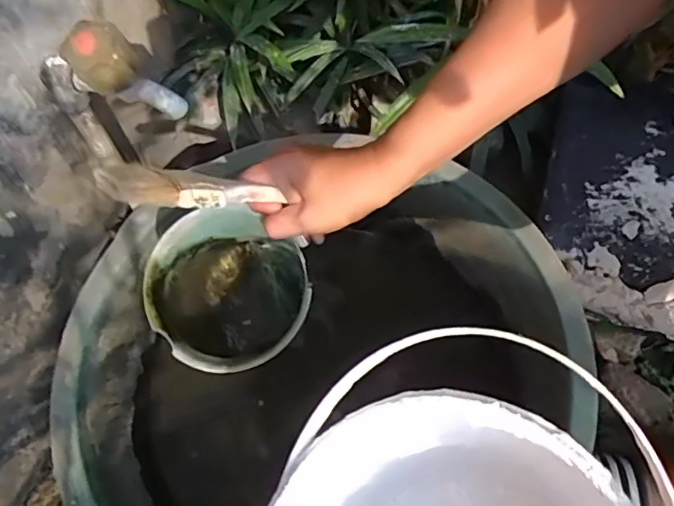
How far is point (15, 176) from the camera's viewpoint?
52.9cm

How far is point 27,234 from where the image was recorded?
0.559 meters

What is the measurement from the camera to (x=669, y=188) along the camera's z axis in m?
0.755

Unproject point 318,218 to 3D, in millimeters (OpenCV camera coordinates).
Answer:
(-14, -27, 414)

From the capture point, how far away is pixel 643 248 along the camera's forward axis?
745 millimetres

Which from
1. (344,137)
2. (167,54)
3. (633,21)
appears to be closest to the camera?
(633,21)

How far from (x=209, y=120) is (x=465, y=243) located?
17.05 inches

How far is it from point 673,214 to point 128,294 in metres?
0.739

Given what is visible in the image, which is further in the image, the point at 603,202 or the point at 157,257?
the point at 603,202

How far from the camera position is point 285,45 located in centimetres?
74.2

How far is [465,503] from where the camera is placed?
0.384 m

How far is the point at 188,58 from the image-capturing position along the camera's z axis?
0.767 m

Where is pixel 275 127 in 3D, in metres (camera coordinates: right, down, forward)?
(-0.094, -0.191, 0.809)

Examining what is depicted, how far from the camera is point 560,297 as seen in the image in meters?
0.574

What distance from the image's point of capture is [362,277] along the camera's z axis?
0.757 m

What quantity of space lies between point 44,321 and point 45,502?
250 mm

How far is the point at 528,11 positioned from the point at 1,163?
0.477 metres

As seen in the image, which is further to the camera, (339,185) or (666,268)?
(666,268)

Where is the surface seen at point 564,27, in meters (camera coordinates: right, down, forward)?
(0.145, -0.144, 0.340)

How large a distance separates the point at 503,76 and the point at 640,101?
50.6 cm

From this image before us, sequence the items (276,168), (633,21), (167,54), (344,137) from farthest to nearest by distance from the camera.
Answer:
(167,54) → (344,137) → (276,168) → (633,21)

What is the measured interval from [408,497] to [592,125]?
23.37 inches

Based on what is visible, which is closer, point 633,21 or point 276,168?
point 633,21
